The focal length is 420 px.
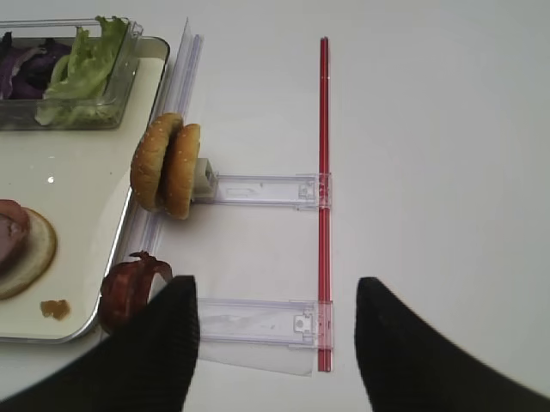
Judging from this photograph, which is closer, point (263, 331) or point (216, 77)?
point (263, 331)

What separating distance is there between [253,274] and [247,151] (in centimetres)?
13.8

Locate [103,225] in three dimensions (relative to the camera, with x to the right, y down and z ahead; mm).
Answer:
(-167, 31, 404)

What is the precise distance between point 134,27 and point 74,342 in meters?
0.35

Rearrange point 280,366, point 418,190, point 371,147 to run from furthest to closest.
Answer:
1. point 371,147
2. point 418,190
3. point 280,366

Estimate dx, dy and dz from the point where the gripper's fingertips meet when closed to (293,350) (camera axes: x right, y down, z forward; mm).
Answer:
(13, 94, 218)

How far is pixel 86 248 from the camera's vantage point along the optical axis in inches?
15.41

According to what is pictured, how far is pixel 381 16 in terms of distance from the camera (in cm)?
55.5

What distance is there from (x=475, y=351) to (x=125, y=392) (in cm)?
33.2

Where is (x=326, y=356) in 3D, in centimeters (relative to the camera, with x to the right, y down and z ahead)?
(3.9, 13.0, 33.3)

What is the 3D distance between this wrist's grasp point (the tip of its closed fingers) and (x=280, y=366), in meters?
0.24

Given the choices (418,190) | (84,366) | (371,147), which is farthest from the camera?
(371,147)

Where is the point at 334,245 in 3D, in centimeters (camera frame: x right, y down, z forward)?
(5.3, 4.8, 38.5)

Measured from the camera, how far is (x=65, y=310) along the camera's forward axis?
36.0 centimetres

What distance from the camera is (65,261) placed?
0.39 metres

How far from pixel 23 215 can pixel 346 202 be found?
30.1 cm

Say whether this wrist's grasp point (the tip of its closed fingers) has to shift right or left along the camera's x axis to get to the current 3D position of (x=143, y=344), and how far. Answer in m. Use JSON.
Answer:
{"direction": "left", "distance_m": 0.026}

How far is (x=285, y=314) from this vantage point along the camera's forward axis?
0.35 m

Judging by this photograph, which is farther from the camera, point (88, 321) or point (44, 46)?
point (44, 46)

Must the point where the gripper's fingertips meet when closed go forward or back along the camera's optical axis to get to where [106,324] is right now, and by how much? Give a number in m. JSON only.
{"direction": "forward", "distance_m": 0.189}

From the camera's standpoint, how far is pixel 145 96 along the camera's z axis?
493 millimetres

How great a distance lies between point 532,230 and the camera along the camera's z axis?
0.38 m

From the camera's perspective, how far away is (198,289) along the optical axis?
1.208 feet

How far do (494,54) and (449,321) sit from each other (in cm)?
33.8

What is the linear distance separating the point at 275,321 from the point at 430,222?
16.9 centimetres

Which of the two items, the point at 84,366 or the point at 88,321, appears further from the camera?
the point at 88,321

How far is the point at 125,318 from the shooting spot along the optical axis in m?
0.30
